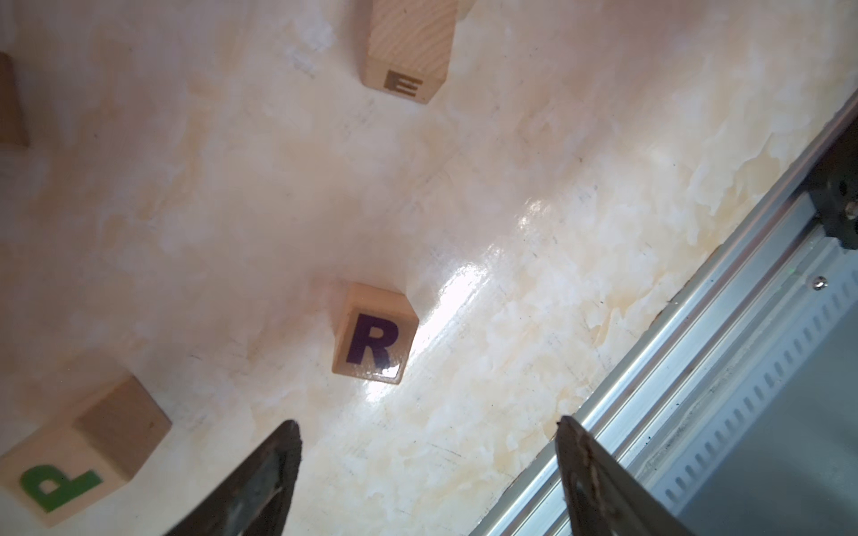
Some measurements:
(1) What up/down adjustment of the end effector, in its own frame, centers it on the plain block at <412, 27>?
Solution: Up 10.9 cm.
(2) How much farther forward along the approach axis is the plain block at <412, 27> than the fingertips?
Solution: About 6.3 cm.
